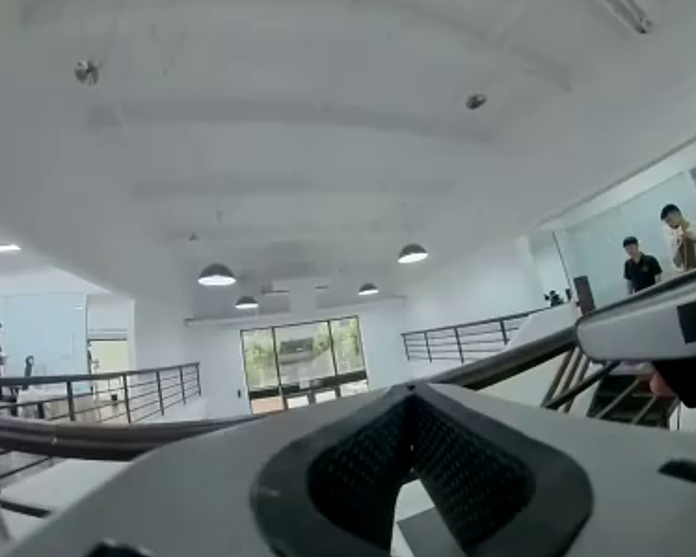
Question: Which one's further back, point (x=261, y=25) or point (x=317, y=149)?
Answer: point (x=317, y=149)

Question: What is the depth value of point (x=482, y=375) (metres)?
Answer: 0.73 metres

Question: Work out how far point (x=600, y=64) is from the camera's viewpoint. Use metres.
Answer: 1.97 metres

